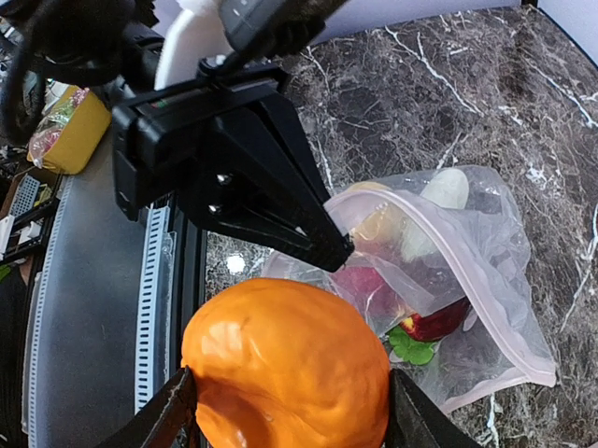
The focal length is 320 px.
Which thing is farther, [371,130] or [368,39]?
[368,39]

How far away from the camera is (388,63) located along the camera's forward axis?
479mm

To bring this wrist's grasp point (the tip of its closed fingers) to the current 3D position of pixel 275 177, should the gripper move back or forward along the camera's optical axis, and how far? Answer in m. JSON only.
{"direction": "forward", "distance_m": 0.030}

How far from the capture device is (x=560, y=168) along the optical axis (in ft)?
1.00

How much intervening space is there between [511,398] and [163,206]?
560mm

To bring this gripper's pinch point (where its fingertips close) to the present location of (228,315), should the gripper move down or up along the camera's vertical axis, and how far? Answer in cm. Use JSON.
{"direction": "up", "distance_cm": 2.7}

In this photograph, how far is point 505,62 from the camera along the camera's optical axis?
398 mm

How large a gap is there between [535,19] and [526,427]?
0.69 meters

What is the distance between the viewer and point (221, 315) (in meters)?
0.08

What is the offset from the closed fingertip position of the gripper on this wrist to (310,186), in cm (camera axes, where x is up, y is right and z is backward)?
(6.8, 0.8, -3.9)

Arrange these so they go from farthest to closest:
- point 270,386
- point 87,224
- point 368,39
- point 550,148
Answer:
point 87,224, point 368,39, point 550,148, point 270,386

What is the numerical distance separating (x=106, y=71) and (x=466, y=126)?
421mm

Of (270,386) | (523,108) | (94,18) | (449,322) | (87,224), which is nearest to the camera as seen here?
(270,386)

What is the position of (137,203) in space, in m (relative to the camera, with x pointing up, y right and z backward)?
(0.009, -0.069, -0.133)

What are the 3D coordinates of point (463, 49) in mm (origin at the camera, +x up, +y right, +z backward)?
(303, 299, -439)

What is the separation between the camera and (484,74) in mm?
403

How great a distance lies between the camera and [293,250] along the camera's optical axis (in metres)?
0.15

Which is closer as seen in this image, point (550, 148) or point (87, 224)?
point (550, 148)

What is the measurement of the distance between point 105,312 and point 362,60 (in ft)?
2.04

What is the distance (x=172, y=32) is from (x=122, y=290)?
47.5cm

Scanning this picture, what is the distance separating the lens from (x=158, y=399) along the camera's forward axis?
7.0 cm

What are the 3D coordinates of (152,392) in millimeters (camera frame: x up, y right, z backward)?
(-234, -192, -377)

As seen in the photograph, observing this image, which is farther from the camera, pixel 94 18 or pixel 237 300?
pixel 94 18

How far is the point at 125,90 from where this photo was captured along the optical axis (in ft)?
0.46

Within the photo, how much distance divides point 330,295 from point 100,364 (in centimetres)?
51.1

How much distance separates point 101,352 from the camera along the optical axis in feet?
1.44

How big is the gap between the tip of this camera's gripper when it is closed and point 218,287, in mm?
336
